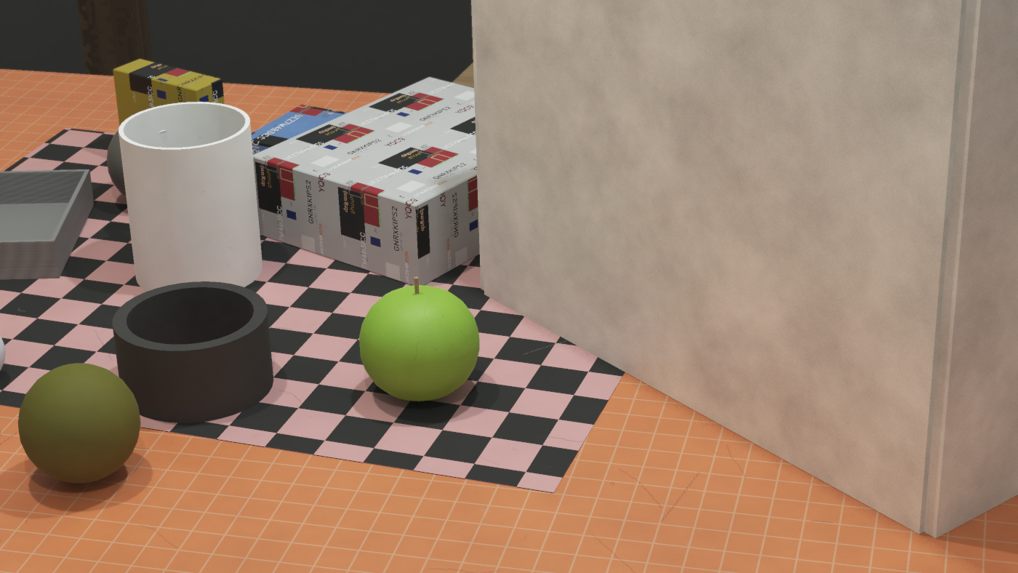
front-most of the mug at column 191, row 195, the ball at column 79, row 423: the ball
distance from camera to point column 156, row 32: 4.12m
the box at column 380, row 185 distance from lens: 1.33m
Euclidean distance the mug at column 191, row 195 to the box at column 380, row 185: 0.13m
